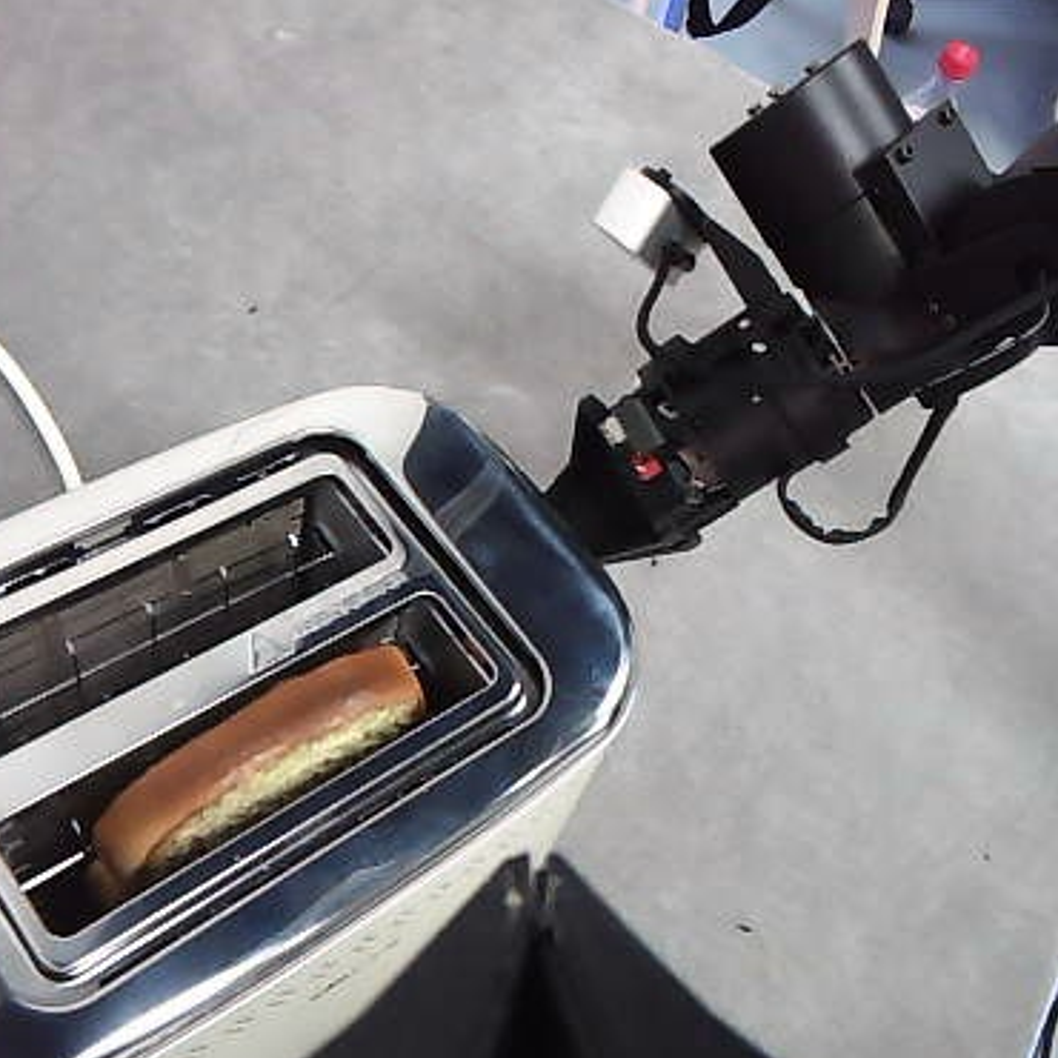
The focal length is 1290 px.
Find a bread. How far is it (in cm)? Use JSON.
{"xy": [318, 722], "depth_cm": 37.1}
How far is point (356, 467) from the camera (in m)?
0.42
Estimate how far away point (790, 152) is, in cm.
41.0
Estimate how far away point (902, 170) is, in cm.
40.3
